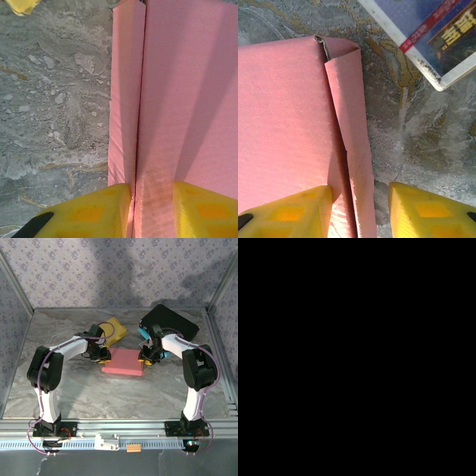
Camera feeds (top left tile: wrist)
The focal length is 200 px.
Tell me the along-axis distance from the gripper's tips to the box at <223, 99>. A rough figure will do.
3cm
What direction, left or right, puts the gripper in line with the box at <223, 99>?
right
